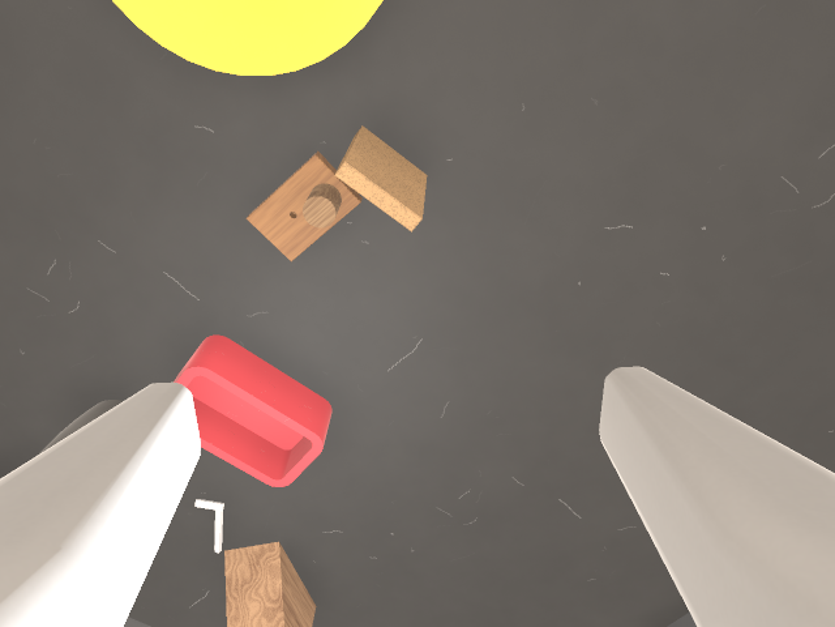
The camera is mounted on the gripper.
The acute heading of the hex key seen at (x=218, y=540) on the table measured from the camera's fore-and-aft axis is 6°.
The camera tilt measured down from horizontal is 60°.
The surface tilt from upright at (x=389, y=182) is 0°.
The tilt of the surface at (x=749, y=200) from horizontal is 0°.
